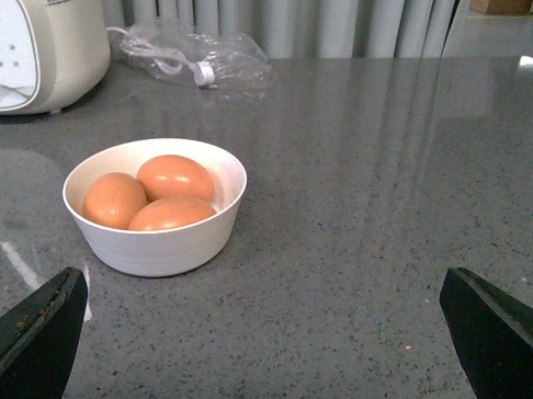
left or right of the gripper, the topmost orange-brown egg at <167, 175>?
left
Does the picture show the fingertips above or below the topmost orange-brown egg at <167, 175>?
below
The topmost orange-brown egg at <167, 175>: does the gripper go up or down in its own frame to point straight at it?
down
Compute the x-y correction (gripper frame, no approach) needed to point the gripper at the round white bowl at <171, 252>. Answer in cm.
left by 4 centimeters, down by 9 centimeters
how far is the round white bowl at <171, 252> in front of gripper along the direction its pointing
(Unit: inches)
5 inches
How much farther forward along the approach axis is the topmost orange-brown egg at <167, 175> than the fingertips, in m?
0.19 meters
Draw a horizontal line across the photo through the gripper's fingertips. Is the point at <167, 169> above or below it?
above
